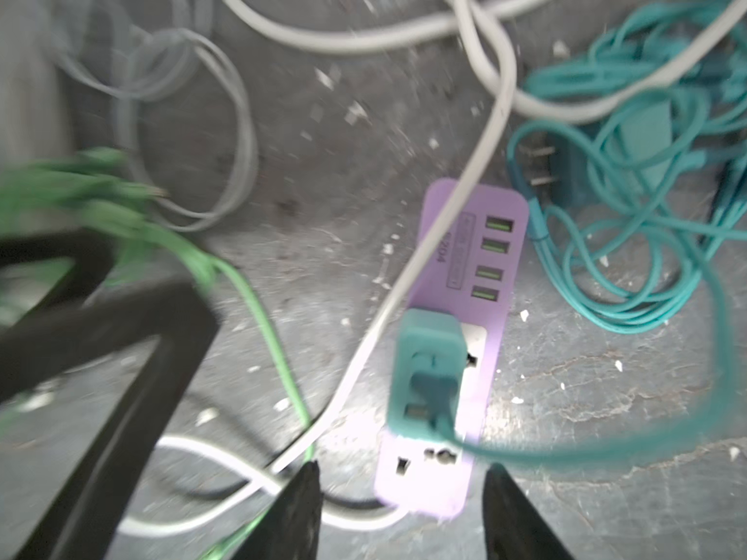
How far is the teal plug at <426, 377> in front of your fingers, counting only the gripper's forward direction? 35 millimetres.
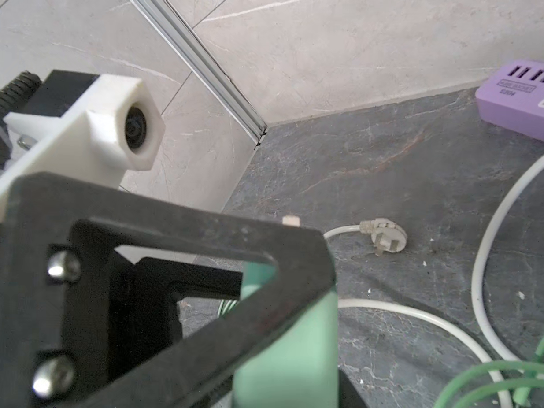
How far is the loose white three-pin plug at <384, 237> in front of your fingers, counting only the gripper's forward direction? 191 millimetres.
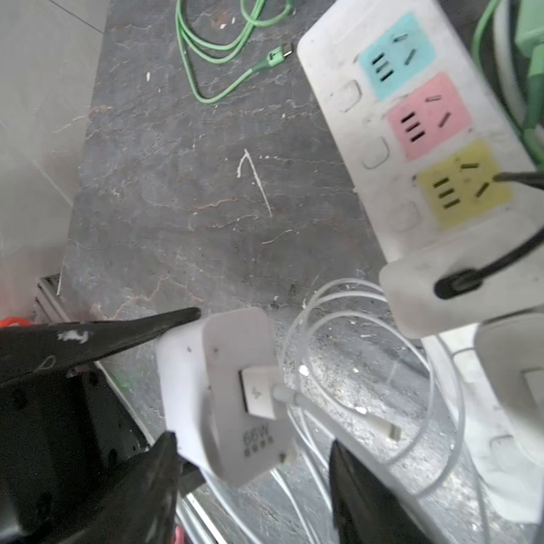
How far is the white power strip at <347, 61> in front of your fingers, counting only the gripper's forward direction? 173 millimetres.
